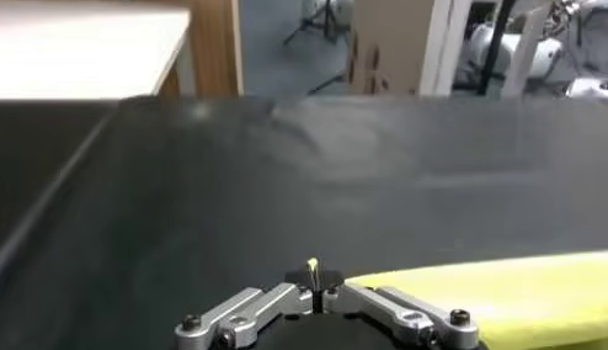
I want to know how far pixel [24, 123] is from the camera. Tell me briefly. Looks like 47 cm.
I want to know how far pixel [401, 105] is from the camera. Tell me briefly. Looks like 54 cm.
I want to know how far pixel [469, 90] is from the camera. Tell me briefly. Looks like 252 cm.
